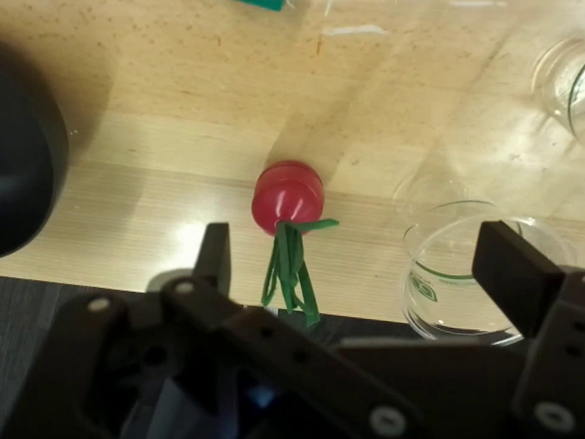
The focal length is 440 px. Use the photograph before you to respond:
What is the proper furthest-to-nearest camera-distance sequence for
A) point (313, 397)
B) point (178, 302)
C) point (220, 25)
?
point (220, 25) → point (178, 302) → point (313, 397)

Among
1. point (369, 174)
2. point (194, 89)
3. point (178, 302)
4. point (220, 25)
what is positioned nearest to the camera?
point (178, 302)

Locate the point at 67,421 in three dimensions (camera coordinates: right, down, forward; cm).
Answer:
(-3.7, 3.3, 7.4)

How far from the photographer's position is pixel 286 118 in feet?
1.044

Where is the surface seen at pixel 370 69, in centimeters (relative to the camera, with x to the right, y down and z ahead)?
(5.3, -10.1, 30.0)

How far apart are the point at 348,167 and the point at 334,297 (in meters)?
0.124

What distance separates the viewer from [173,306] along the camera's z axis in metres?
0.108

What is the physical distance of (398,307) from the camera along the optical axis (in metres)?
0.398

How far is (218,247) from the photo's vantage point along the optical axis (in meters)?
0.138

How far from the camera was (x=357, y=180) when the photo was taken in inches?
13.38

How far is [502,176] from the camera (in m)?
0.334

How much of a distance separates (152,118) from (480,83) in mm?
231

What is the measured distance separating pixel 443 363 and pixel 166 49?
0.278 m

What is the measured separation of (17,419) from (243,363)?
1.54 inches

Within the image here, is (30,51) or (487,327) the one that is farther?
(487,327)

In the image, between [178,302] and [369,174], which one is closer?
[178,302]

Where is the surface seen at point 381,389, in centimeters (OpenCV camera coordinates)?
(1.5, 2.8, 7.5)

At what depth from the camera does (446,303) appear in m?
0.394

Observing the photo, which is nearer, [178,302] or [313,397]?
[313,397]

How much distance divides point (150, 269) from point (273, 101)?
0.185m

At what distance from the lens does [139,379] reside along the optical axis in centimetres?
10.5

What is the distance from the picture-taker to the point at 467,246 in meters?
0.365

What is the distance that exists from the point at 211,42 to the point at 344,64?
0.296ft
